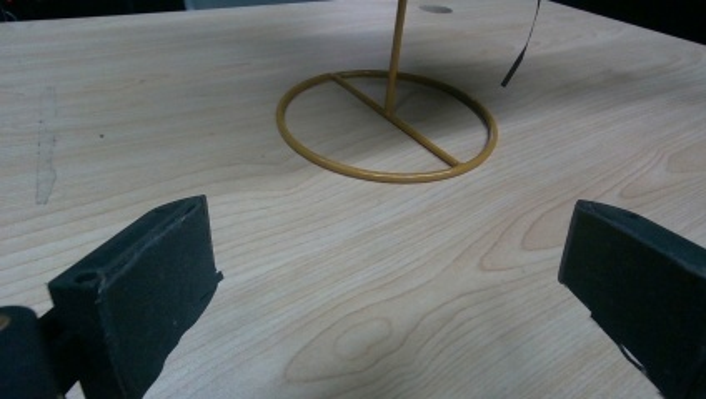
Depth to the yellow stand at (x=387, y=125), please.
264 mm
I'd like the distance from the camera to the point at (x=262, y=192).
200 mm
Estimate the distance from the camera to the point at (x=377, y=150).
239 mm
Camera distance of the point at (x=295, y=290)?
152 mm
